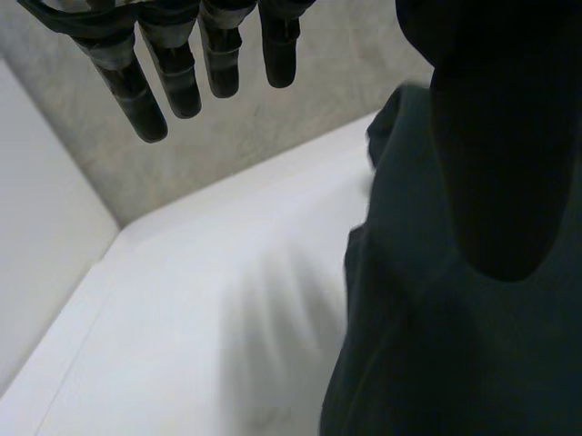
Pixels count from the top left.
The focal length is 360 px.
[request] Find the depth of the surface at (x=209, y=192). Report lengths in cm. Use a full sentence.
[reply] The depth at the surface at (x=209, y=192) is 69.1 centimetres.
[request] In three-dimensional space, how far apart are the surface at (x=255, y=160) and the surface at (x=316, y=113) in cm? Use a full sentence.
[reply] The direct distance between the surface at (x=255, y=160) and the surface at (x=316, y=113) works out to 15.2 centimetres.
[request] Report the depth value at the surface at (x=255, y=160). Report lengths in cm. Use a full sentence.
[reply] The z-distance from the camera to the surface at (x=255, y=160) is 72.7 centimetres.
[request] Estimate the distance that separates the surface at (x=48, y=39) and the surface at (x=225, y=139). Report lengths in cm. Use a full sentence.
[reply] The direct distance between the surface at (x=48, y=39) and the surface at (x=225, y=139) works out to 33.0 centimetres.
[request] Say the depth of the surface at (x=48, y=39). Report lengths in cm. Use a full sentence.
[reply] The surface at (x=48, y=39) has a depth from the camera of 59.2 centimetres.
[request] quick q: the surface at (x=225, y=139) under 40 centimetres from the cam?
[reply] no
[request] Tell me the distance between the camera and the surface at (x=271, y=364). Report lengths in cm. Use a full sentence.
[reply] The range from the camera to the surface at (x=271, y=364) is 25.2 centimetres.
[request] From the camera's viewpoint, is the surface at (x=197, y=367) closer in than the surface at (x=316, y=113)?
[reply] yes
